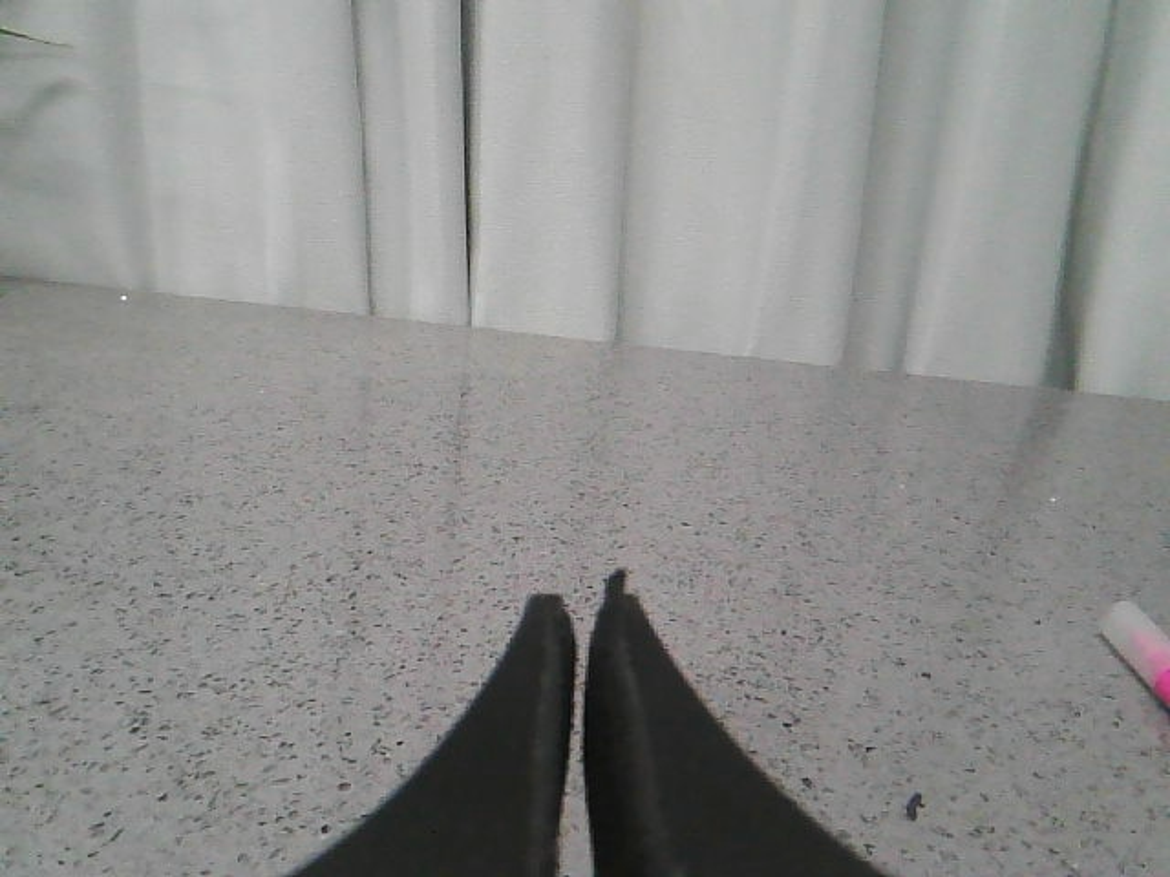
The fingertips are 101 mm off the table.
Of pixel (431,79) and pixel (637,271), pixel (637,271) is lower.
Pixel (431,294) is 22 mm above the table.
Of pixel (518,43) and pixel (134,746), pixel (134,746) is lower.
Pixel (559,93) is 161 mm above the table.
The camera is 171 mm above the table.
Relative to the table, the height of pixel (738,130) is 148 mm.
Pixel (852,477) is 0 mm above the table.
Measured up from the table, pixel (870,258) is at 72 mm.
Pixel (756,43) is 199 mm above the table.
